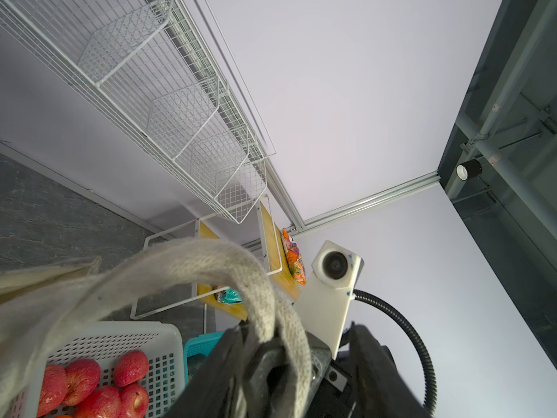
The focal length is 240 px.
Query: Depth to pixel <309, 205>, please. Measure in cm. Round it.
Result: 85 cm
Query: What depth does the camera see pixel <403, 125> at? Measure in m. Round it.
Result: 0.63 m
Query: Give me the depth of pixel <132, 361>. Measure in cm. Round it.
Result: 46 cm
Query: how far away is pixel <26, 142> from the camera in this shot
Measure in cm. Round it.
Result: 46 cm
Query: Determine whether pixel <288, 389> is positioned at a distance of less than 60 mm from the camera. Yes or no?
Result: no
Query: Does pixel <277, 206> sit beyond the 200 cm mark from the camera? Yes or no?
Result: no
